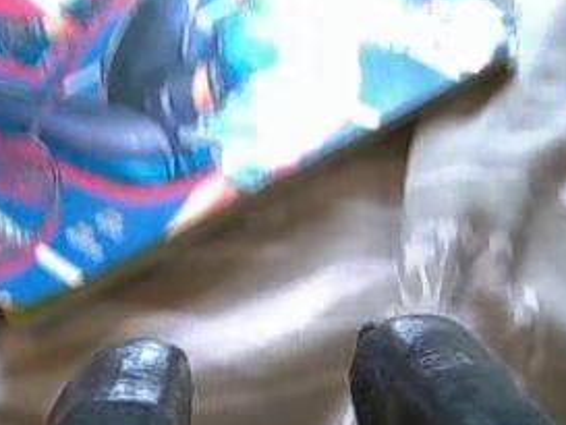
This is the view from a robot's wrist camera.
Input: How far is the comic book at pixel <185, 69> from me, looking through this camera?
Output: 311 mm.
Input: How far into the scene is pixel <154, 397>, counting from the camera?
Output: 76 mm.
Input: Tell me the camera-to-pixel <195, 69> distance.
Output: 311 mm.
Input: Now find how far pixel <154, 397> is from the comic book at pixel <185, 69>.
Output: 246 mm.
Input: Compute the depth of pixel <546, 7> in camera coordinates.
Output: 323 mm.
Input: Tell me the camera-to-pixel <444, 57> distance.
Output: 310 mm.
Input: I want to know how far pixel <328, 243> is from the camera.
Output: 293 mm.
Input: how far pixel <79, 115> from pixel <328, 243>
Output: 101 mm.
